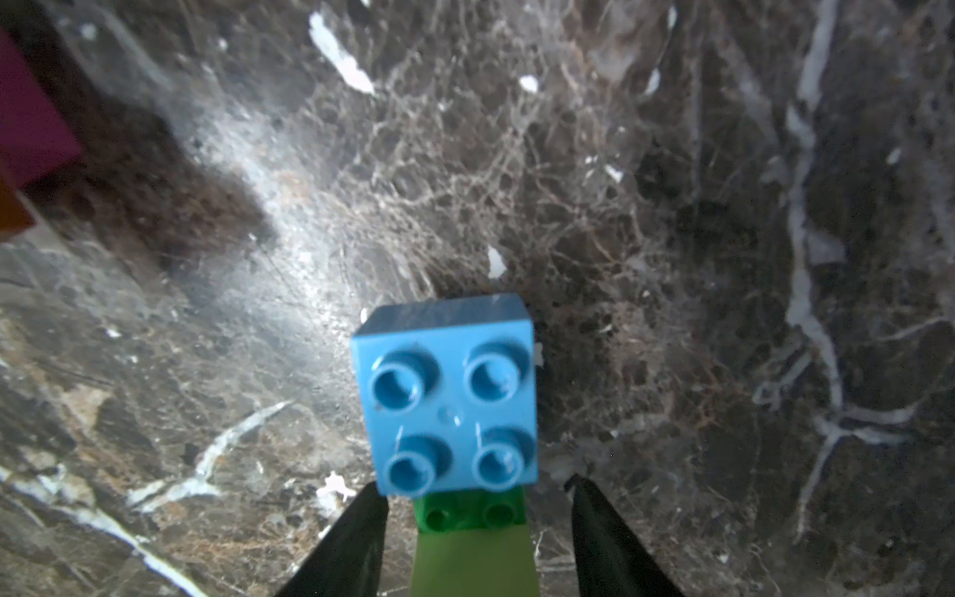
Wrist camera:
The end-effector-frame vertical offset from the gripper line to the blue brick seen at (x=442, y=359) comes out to 5 centimetres up.
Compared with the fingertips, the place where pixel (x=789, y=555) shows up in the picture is lower.
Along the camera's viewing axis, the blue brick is 6 centimetres out.
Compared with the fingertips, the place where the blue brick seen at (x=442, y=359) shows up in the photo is higher.
